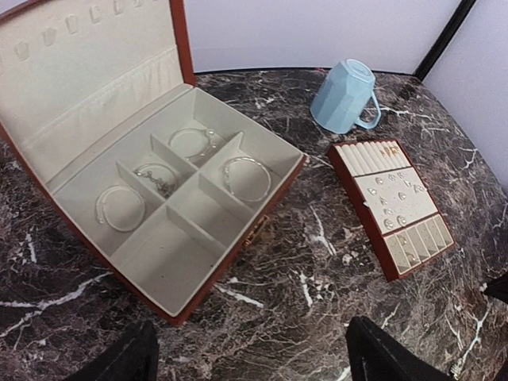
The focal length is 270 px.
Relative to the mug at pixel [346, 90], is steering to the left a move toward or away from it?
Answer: Away from.
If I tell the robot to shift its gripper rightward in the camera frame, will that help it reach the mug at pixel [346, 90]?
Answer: Yes.
